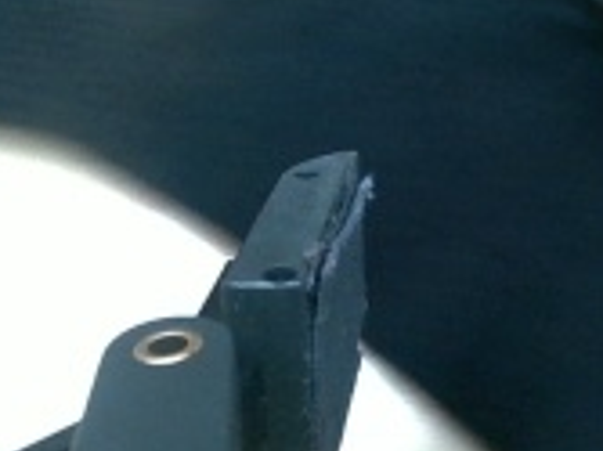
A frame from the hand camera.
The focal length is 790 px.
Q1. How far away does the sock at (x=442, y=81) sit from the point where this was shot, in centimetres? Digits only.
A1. 16.6

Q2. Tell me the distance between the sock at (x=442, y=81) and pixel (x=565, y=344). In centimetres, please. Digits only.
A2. 6.7

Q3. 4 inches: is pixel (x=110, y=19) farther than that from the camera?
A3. yep

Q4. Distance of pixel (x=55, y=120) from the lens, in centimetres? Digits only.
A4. 17.1

